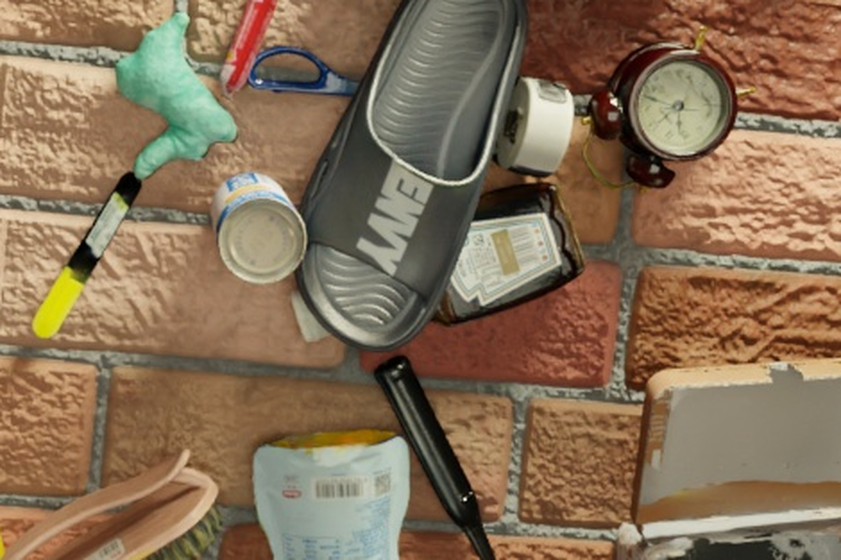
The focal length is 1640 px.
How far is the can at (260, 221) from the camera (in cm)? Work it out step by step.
Edges: (260, 173), (260, 284)
Real span ≈ 7.1 cm
Apparent span = 284 − 173 = 111 px
Depth = focal length × real span ÷ apparent span = 1640 × 7.1 ÷ 111 = 104.9 cm
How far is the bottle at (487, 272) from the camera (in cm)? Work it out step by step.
Edges: (302, 335), (569, 221)
Real span ≈ 19.5 cm
Apparent span = √((569 − 302)² + (335 − 221)²) = 290 px
Depth = focal length × real span ÷ apparent span = 1640 × 19.5 ÷ 290 = 110.3 cm
